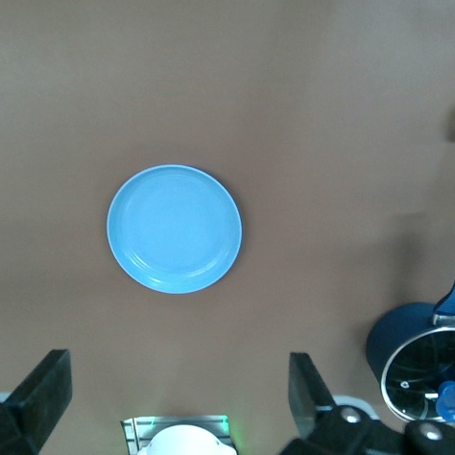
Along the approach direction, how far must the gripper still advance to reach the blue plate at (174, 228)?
Approximately 40.3cm.
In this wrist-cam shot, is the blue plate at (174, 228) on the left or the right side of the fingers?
Left.
